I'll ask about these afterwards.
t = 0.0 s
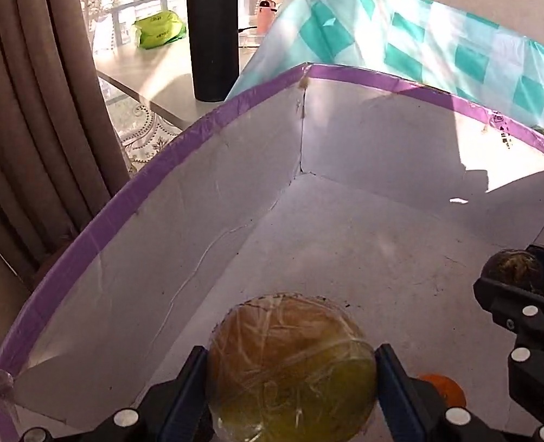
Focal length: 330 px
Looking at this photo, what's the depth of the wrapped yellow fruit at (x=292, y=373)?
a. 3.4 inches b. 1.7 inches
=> a
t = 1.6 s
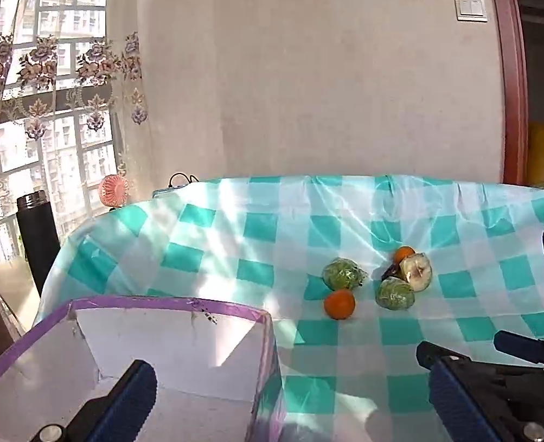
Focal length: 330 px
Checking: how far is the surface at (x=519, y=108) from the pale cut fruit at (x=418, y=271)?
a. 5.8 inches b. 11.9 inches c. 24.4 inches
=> c
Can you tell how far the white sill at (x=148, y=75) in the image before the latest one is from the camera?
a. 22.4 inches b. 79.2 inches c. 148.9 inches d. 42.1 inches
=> a
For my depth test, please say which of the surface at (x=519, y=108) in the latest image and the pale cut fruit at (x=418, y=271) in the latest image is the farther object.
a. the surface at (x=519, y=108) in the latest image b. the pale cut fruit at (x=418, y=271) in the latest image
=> a
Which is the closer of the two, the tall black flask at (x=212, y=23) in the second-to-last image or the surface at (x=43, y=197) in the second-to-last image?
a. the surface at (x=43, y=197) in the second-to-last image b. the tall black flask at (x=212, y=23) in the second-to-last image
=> b
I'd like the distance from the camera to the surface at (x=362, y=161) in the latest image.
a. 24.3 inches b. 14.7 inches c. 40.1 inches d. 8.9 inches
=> c
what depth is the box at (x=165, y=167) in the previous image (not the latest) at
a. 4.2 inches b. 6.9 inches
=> b
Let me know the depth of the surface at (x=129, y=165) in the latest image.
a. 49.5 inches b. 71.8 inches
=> a
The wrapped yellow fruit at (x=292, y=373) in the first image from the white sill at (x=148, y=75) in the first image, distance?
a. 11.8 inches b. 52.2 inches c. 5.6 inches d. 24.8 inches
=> d
